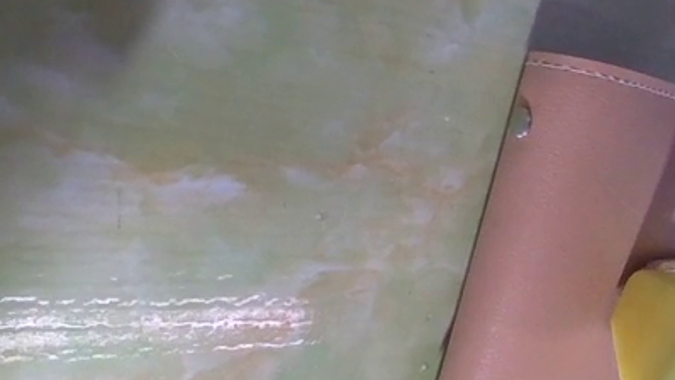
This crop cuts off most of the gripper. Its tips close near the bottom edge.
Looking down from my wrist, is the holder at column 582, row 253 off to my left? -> No
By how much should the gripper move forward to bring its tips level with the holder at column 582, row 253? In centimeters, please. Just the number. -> 5.6
